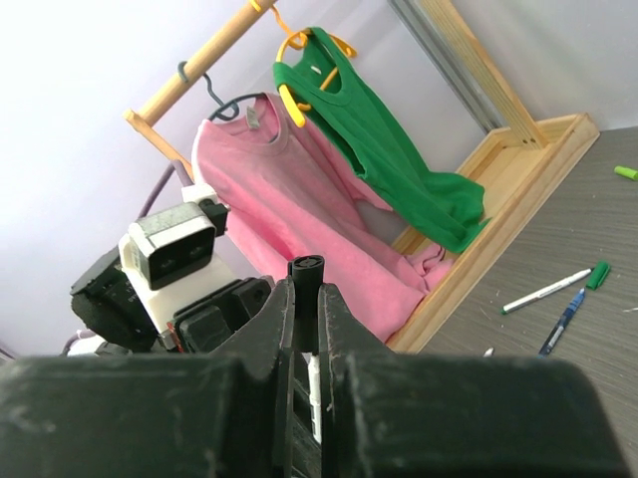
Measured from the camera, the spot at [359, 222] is 771 mm away.
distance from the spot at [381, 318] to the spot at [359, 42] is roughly 565 mm
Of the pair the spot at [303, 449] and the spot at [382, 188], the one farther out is the spot at [382, 188].
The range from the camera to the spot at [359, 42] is 804 mm.
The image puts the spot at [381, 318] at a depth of 620 mm.
